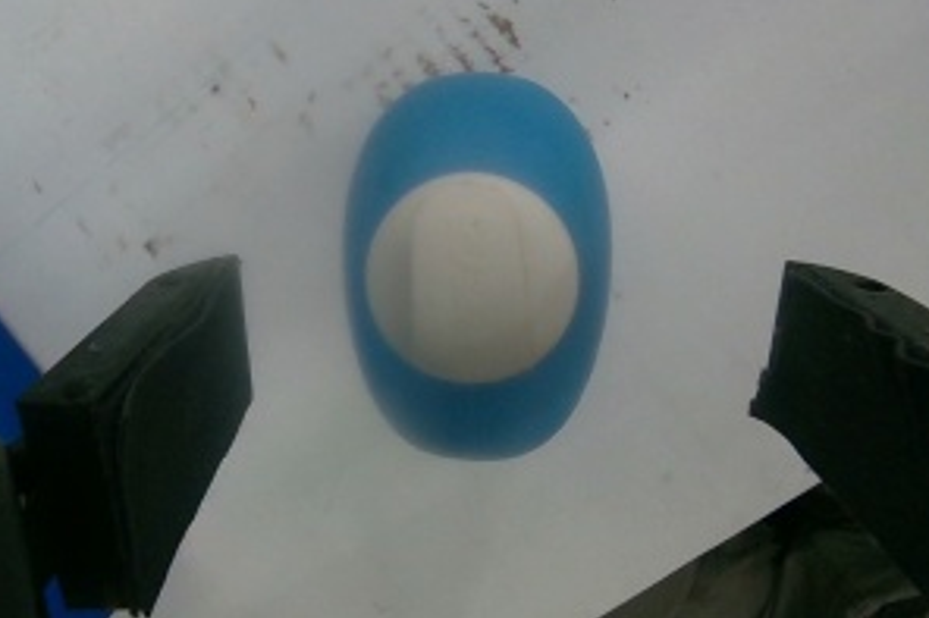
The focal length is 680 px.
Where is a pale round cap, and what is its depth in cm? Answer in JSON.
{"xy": [472, 277], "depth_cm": 9.7}
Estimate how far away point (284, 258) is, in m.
0.300
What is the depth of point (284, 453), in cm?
31.2
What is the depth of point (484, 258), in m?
0.096
